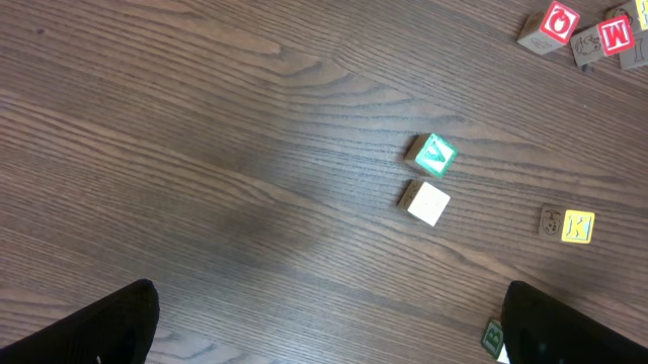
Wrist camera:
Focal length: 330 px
Q1. To move the green block at 491,345 off the picture by the shortest route, should it be slid left or right?
A1. right

Q2. Bucketing x into two bins where bin 0 is the right half, which does the green block at 491,345 fall in, column 0 or column 1?
A2. column 0

